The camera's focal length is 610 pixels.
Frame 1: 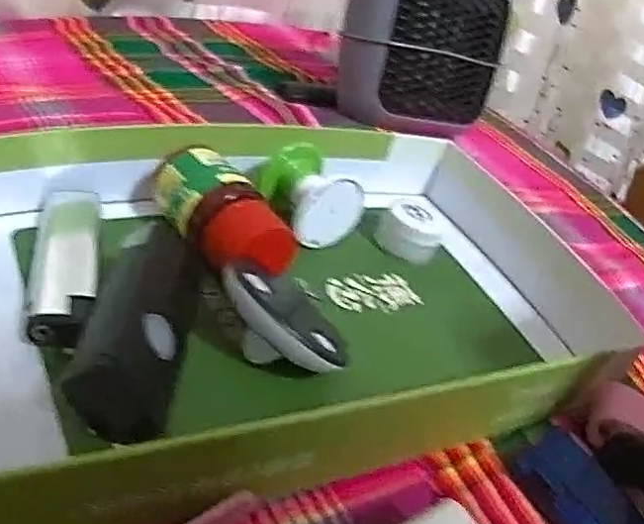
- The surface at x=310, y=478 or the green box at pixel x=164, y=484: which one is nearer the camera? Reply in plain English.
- The green box at pixel x=164, y=484.
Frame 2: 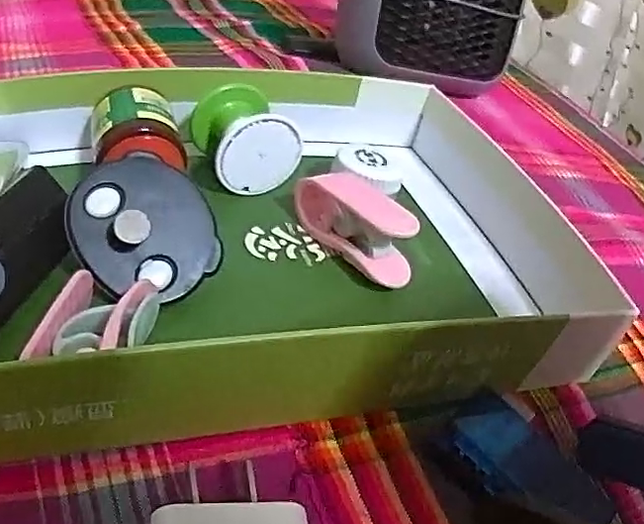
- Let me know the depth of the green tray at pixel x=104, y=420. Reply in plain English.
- It's about 12.3 cm away.
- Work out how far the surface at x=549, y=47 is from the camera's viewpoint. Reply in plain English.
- Estimated at 71.3 cm.
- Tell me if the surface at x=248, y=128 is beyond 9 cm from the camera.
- Yes.
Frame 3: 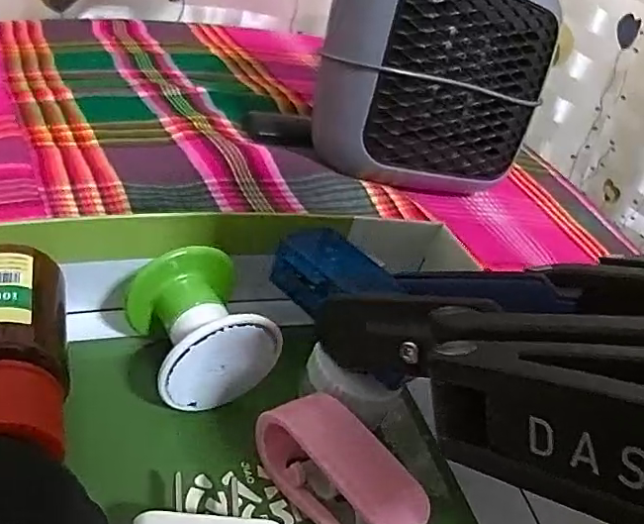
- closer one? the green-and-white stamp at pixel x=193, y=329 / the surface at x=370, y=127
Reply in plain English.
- Closer: the green-and-white stamp at pixel x=193, y=329
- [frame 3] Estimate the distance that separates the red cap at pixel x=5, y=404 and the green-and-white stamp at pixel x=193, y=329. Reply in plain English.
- Close to 4.8 cm.
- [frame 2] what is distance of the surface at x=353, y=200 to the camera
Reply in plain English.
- Somewhere near 19.8 cm.
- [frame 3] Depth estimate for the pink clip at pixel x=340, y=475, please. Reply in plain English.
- It's roughly 12.7 cm from the lens.
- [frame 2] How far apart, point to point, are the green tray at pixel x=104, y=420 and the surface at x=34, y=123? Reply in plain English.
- I'd say 14.0 cm.
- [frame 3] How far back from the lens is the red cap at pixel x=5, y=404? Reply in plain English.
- The camera is 10.7 cm from the red cap at pixel x=5, y=404.
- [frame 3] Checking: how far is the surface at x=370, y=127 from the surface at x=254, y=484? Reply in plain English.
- They're about 17.7 cm apart.
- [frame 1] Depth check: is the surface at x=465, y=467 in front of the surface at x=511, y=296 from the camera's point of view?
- Yes.
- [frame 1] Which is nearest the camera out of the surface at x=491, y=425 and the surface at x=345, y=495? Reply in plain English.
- The surface at x=345, y=495 sits closer.
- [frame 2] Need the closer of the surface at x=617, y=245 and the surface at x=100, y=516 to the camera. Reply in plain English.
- Pretty sure it's the surface at x=100, y=516.
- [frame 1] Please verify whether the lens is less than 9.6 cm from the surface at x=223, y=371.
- No.
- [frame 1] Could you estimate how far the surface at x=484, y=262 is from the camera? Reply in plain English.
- Roughly 28.7 cm from the viewpoint.
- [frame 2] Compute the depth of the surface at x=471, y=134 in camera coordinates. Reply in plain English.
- It's about 25.2 cm away.
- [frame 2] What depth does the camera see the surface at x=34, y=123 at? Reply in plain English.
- Its depth is about 21.2 cm.
